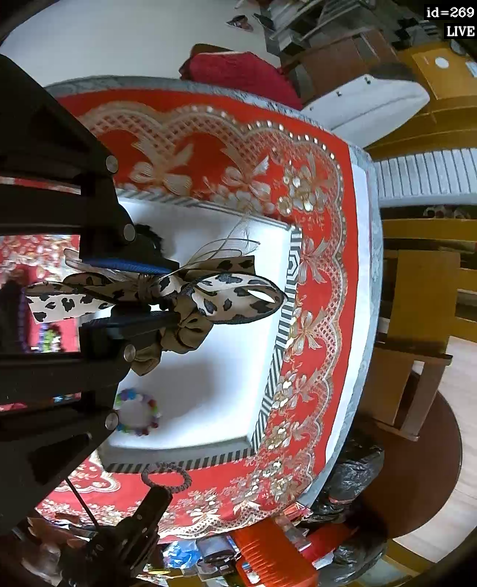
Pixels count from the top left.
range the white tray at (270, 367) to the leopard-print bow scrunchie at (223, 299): 196 millimetres
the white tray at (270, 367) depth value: 281 millimetres
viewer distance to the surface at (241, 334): 276 millimetres
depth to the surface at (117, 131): 178 millimetres
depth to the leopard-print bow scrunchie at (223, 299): 118 millimetres
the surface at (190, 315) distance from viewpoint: 121 millimetres
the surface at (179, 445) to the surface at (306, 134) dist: 509 millimetres
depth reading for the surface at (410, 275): 638 millimetres
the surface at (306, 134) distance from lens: 277 millimetres
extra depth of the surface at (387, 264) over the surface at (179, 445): 476 millimetres
